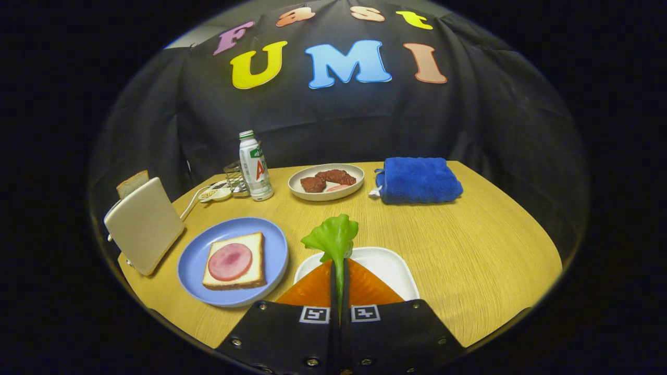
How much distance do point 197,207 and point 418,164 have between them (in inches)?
25.69

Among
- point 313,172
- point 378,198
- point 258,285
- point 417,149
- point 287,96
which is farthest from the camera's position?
point 417,149

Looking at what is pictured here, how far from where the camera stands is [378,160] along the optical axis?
0.72 metres

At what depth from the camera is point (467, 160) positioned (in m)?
0.68

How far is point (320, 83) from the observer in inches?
22.30

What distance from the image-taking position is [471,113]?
0.55m

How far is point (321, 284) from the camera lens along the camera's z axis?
0.10m

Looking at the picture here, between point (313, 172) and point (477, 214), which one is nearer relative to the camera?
point (477, 214)

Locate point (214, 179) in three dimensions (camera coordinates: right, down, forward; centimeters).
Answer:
(-57.0, -7.7, 63.1)

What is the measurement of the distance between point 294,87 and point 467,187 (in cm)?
76.3

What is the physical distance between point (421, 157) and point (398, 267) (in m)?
0.66

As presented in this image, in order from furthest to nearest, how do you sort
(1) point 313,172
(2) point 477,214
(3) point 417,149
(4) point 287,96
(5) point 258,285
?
(3) point 417,149
(4) point 287,96
(1) point 313,172
(2) point 477,214
(5) point 258,285

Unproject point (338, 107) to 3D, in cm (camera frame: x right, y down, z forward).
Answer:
(-0.4, -41.0, 61.8)

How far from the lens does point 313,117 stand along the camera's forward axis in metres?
0.64

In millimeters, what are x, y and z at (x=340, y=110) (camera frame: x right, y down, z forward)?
(3, -396, 625)

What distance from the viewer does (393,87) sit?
55.4 cm

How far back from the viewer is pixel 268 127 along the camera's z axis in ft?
2.17

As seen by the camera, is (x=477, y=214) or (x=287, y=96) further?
(x=287, y=96)

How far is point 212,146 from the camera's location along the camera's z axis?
696 millimetres

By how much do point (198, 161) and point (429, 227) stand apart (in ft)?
3.73

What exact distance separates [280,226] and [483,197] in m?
0.47

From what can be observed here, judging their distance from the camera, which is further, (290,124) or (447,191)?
(290,124)

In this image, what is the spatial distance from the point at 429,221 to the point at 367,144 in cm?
51.7
